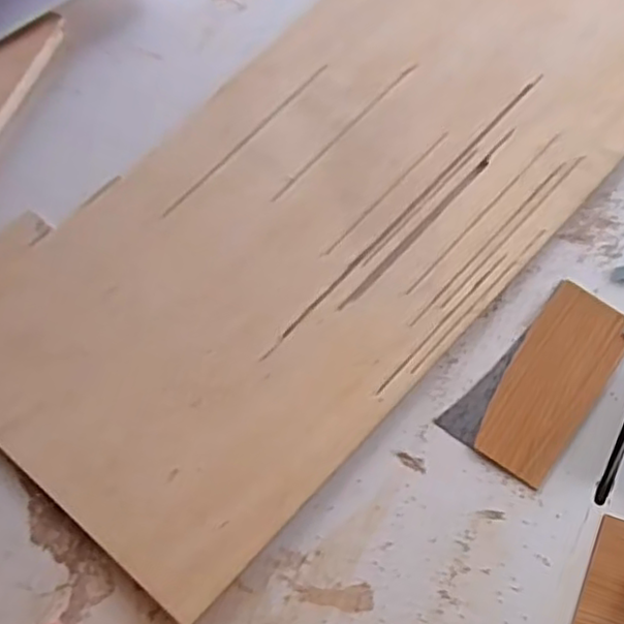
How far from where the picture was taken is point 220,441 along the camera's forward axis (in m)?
0.630

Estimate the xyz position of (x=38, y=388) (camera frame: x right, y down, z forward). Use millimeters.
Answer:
(-234, 75, 681)

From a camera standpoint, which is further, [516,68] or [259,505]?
[516,68]

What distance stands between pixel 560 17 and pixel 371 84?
0.660 ft

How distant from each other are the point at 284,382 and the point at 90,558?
0.217m

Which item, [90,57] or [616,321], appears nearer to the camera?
[616,321]

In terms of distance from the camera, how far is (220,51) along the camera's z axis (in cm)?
81.8

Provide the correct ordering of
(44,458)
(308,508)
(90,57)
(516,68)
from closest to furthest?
(308,508)
(44,458)
(516,68)
(90,57)

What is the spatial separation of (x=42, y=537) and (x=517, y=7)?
671 mm

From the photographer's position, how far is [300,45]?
0.786 m

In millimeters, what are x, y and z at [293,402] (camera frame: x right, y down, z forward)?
(-14, 82, 632)

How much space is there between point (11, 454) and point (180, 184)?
293 millimetres

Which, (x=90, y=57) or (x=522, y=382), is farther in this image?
(x=90, y=57)

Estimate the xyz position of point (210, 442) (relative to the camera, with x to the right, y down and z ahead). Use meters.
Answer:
(-0.085, 0.117, 0.630)

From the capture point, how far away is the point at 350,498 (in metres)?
0.596

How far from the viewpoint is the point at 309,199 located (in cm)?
71.7

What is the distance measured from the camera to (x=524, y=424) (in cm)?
59.2

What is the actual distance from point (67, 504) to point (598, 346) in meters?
0.480

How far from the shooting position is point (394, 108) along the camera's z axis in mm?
742

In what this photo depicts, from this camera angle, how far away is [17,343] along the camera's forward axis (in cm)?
70.8

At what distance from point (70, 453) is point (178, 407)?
0.097 meters

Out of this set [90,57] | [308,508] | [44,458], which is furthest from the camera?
[90,57]

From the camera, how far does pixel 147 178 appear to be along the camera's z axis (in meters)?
0.765
